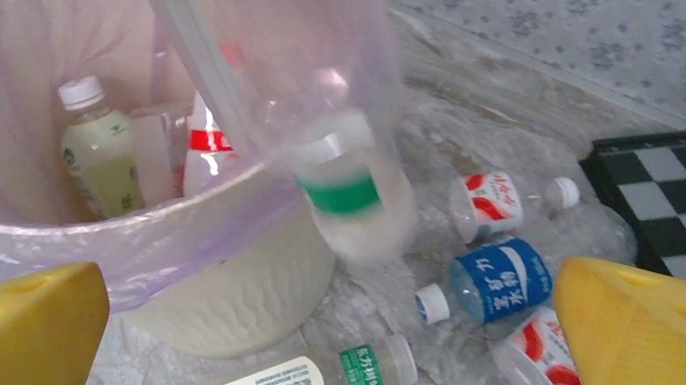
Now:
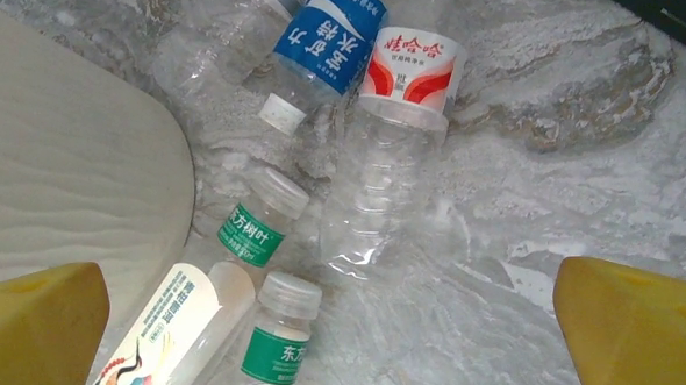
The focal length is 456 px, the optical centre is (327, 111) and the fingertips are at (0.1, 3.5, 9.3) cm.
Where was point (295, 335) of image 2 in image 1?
out of view
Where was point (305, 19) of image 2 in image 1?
[495, 257]
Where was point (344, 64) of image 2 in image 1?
[504, 309]
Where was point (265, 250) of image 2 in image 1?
out of view
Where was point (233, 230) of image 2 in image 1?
[356, 364]
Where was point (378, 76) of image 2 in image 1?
[532, 340]
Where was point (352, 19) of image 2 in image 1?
[529, 284]
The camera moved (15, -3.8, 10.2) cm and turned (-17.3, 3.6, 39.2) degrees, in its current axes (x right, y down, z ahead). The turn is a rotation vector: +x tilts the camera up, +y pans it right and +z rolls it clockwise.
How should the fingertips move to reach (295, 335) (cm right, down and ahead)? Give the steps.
Same point in image 1: out of view, so can't triangulate
Estimated depth ≈ 28.4 cm
Right of the camera = (x - centre x) · depth / focal length = (295 - 327) · 28.4 / 456 = -2.0 cm
Down from the camera = (y - centre y) · depth / focal length = (335 - 111) · 28.4 / 456 = 14.0 cm
Offset = (right, down, depth) - fingertips = (-2.0, 14.0, 28.4) - (0.1, 3.5, 9.3) = (-2.1, 10.5, 19.1) cm
If I closed now, would that point be between the fingertips? no
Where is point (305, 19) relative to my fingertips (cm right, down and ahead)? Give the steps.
Same point in image 1: (495, 257)
Lens distortion: small
Without the rotation = (495, 257) rotated by (17.3, -3.6, -39.2) degrees = (471, 0)
Disparity in x = 471 - 305 = 166 px
Pixels from centre = 471 - 327 = 144 px
Depth = (focal length · move right - pixels from centre · move ahead) / disparity = (456 · 15 - 144 · 10.2) / 166 = (6840 - 1468.8) / 166 = 5371.2 / 166 = 32.4 cm
Right of the camera = (x - centre x) · depth / focal length = (305 - 327) · 32.4 / 456 = -1.6 cm
Down from the camera = (y - centre y) · depth / focal length = (19 - 111) · 32.4 / 456 = -6.5 cm
Offset = (right, down, depth) - fingertips = (-1.6, -6.5, 32.4) - (0.1, 3.5, 9.3) = (-1.7, -10.0, 23.1) cm
If I closed now, would that point be between the fingertips? no
